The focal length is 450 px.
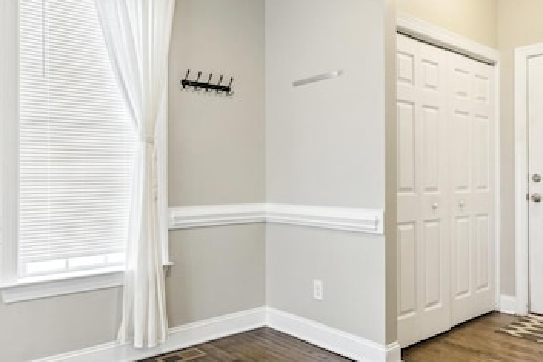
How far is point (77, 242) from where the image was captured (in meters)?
2.60

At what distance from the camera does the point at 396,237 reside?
2.80m

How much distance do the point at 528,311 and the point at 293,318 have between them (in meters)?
2.01

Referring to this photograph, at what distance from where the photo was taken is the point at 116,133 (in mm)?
2748

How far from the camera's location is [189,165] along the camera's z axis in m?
3.08

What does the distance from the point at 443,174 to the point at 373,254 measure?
3.12ft

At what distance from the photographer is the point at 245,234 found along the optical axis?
340 centimetres

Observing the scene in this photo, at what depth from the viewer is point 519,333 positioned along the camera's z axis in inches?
129

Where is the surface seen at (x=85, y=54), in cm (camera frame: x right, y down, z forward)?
(-111, -75, 263)

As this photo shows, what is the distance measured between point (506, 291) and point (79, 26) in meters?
3.81

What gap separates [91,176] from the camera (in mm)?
2657

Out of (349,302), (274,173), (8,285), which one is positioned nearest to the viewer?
(8,285)

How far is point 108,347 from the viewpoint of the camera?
2698 mm

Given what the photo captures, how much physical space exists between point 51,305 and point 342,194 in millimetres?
1861

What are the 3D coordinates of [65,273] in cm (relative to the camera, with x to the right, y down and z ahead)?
(-118, 53, 254)

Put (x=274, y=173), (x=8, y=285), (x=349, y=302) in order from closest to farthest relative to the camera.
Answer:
(x=8, y=285)
(x=349, y=302)
(x=274, y=173)

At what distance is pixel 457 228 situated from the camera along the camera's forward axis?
11.2ft

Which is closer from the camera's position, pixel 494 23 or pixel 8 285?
pixel 8 285

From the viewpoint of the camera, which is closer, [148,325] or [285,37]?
[148,325]

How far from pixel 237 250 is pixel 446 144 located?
1742 mm

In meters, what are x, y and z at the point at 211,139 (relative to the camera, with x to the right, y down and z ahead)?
(-0.43, -0.30, 3.20)

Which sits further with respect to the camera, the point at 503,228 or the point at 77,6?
the point at 503,228

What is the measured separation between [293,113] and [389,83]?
81 centimetres
